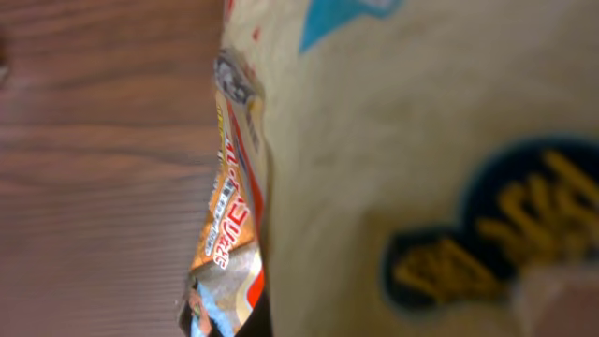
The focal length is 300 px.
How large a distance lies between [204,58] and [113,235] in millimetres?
112

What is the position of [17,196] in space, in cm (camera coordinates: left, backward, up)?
(15.9, -17.1, -1.6)

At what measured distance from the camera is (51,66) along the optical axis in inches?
5.94

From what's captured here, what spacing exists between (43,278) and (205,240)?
11.0cm

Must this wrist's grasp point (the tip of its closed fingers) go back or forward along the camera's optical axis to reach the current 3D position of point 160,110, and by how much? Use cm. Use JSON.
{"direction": "forward", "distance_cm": 5.6}

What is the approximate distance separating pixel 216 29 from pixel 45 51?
3.50 inches

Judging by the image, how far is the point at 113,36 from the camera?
14.4 cm

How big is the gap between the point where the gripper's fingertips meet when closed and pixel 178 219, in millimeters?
95

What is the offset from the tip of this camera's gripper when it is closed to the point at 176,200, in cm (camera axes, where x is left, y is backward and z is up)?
(6.4, -6.7, 1.7)

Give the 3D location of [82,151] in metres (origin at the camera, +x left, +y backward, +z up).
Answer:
(0.114, -0.160, 0.009)

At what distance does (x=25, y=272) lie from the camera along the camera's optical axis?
7.23 inches

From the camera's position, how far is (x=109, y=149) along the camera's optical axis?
159 mm

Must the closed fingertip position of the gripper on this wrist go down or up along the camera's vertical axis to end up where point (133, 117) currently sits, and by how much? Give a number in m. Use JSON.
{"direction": "up", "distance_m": 0.060}

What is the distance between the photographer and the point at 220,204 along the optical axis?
0.157 m

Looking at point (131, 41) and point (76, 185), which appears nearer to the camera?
point (131, 41)

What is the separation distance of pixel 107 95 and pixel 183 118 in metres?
0.041

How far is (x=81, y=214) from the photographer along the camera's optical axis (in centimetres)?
17.0

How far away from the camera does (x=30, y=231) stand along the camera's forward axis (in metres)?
0.176

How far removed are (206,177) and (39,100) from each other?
0.095 m

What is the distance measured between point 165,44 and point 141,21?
0.048 ft

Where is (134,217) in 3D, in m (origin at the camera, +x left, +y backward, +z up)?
(0.090, -0.167, -0.028)

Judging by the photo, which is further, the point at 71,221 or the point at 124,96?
the point at 71,221

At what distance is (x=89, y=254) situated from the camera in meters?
0.176

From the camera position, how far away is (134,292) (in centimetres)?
17.9
